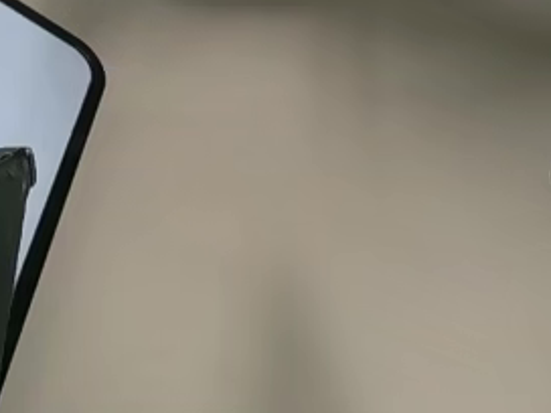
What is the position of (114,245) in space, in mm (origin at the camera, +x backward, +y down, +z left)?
(-209, 10, 42)

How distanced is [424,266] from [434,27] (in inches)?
4.52

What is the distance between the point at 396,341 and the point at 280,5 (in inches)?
5.99

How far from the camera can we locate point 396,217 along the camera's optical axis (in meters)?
0.217

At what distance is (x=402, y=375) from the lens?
18.3cm

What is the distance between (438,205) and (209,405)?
3.31 inches

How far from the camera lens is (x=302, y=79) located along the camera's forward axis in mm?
262

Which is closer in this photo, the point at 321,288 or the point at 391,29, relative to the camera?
the point at 321,288

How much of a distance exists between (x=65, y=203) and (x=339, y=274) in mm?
78

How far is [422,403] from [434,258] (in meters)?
0.042

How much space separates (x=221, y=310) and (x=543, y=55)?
152 mm

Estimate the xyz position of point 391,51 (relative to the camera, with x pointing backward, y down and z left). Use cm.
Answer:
(-27.5, -5.4, -4.0)

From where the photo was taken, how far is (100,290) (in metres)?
0.199

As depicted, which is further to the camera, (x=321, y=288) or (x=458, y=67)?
(x=458, y=67)

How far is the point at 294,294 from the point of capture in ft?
0.652

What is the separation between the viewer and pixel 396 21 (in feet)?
0.947

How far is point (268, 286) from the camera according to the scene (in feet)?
0.658

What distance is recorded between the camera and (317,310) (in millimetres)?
195

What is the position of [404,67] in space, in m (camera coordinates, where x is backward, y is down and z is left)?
(-0.268, -0.047, -0.043)

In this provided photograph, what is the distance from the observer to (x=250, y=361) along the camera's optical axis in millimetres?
186
